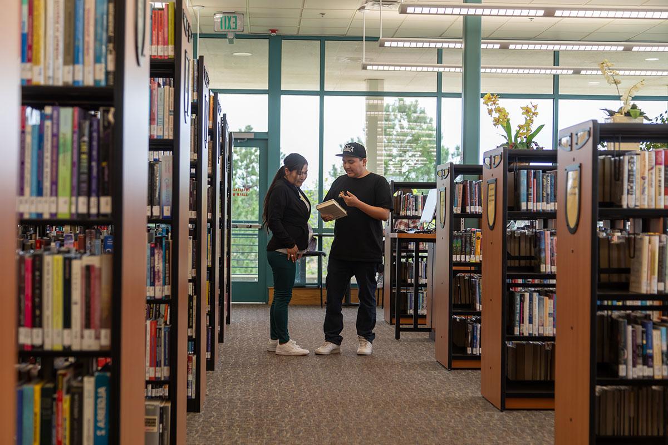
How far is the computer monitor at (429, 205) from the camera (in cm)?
611.7
